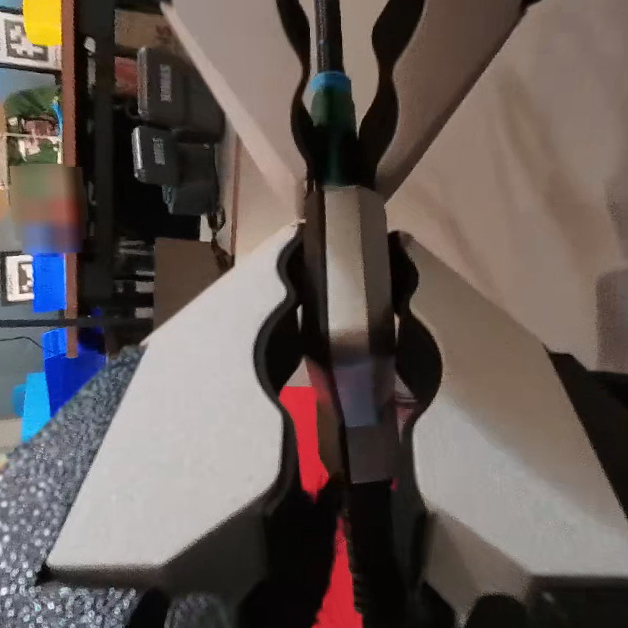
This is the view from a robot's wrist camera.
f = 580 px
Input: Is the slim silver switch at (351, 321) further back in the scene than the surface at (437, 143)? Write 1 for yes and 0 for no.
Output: 0
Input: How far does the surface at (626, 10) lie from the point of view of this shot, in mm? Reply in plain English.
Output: The surface at (626, 10) is at a depth of 168 millimetres.
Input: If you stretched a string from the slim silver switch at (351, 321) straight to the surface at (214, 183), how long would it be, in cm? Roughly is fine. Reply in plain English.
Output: Going straight from the slim silver switch at (351, 321) to the surface at (214, 183) covers 57 centimetres.
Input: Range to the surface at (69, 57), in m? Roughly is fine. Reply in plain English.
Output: In camera coordinates, the surface at (69, 57) has a depth of 1.56 metres.
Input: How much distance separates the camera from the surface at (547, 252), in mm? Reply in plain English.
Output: The depth of the surface at (547, 252) is 202 millimetres.
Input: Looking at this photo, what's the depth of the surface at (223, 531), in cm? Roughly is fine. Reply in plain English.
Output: From where the picture was taken, the surface at (223, 531) is about 7 centimetres away.
